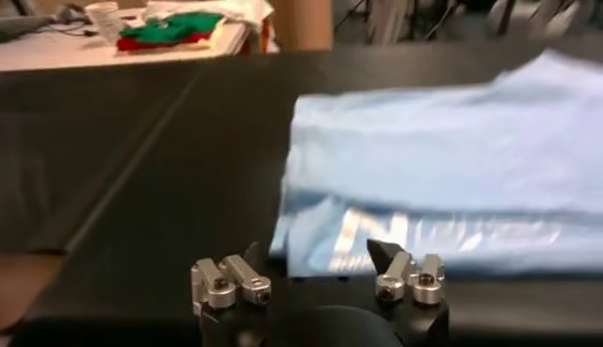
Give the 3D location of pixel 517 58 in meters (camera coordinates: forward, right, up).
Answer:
(0.470, 0.328, 0.180)

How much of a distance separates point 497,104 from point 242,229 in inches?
13.05

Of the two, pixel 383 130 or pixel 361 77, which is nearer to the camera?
pixel 383 130

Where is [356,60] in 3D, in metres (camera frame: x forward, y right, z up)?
(0.558, 0.095, 0.208)

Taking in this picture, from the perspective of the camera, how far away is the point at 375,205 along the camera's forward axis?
0.265m

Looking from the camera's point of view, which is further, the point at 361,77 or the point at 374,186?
the point at 361,77

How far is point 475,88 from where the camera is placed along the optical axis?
407 millimetres

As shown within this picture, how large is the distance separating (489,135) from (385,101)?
13.1cm

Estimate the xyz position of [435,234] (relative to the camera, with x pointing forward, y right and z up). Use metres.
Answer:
(0.259, 0.111, -0.049)

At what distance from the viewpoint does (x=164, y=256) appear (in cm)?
25.4

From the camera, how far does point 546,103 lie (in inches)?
14.02

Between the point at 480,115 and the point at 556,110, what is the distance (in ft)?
0.259

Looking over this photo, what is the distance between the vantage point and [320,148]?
338 millimetres

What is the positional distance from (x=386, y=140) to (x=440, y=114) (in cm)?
8.4

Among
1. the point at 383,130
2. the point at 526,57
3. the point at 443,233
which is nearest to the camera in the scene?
the point at 443,233

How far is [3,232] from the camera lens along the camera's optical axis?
304 mm

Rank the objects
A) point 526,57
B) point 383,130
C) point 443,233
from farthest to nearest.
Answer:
point 526,57 → point 383,130 → point 443,233

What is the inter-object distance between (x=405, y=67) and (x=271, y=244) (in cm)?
38.8

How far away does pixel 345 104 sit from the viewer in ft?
1.340

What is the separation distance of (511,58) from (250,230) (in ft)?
1.573

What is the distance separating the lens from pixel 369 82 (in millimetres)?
474

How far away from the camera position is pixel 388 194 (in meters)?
0.274

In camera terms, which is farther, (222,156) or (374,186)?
(222,156)
